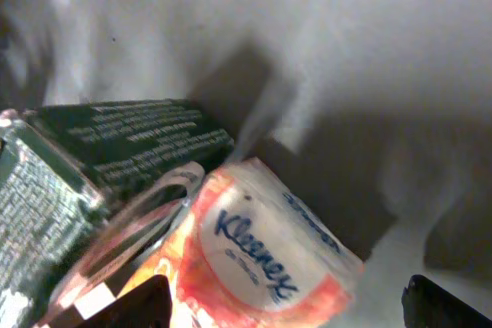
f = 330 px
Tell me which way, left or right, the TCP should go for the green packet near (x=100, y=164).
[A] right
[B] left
[B] left
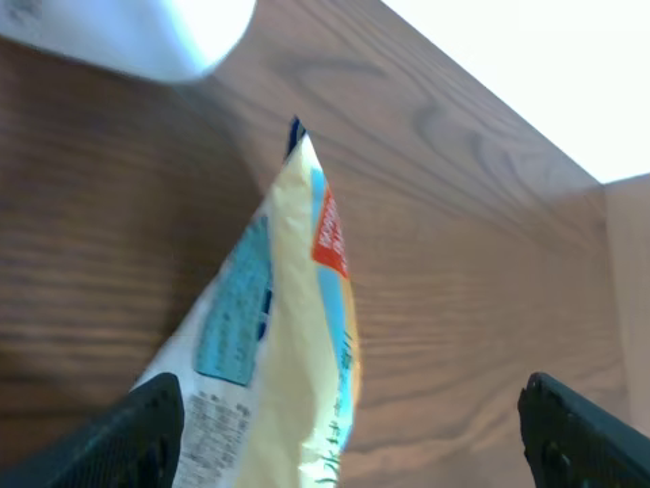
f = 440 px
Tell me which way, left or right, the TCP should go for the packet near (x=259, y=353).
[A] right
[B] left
[B] left
